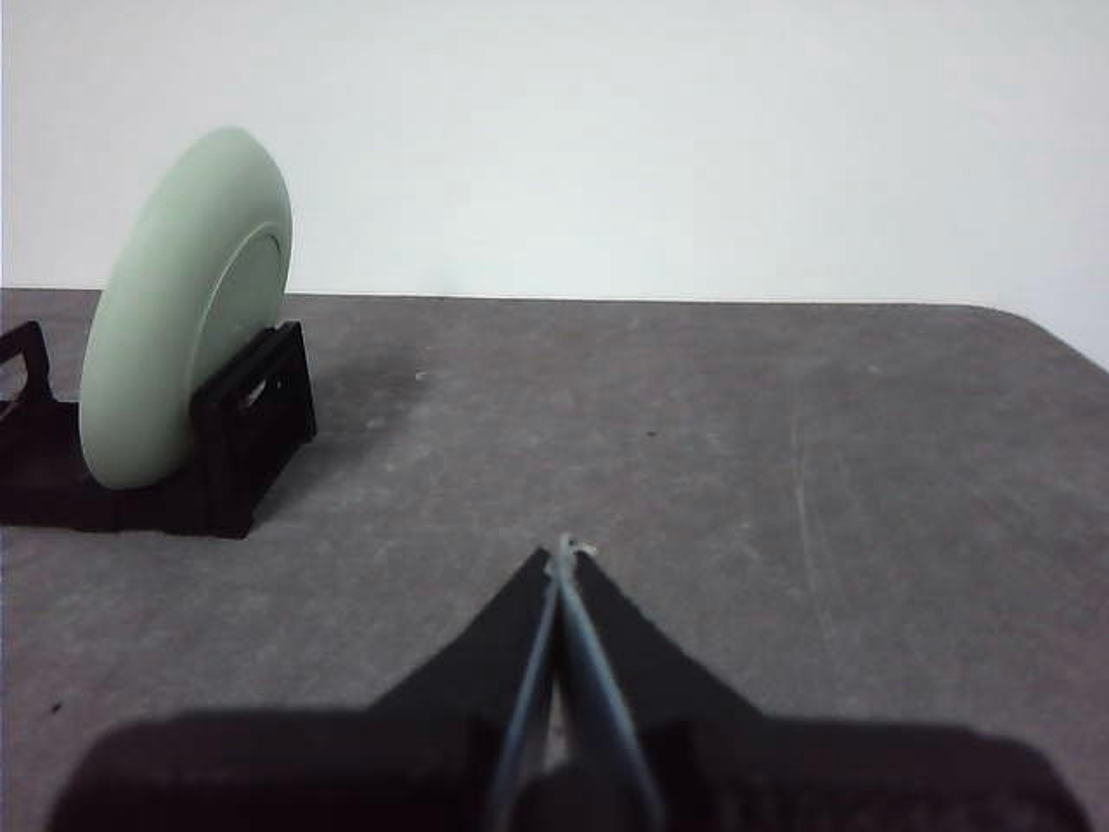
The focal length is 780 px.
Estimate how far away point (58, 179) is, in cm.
72.8
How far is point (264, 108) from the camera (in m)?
0.697
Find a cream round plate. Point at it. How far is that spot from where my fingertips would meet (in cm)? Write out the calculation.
Where the fingertips would meet: pixel (567, 564), depth ≈ 13.4 cm
Cream round plate: pixel (201, 267), depth ≈ 34.8 cm
Ahead = object depth - fingertip depth = 34.8 - 13.4 = 21.4 cm
Right of the fingertips ≈ -16.2 cm
Down from the fingertips ≈ -9.1 cm
Distance = √(ahead² + right² + down²) = √(21.4² + (-16.2)² + (-9.1)²) = 28.3 cm
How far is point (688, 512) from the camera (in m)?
0.434
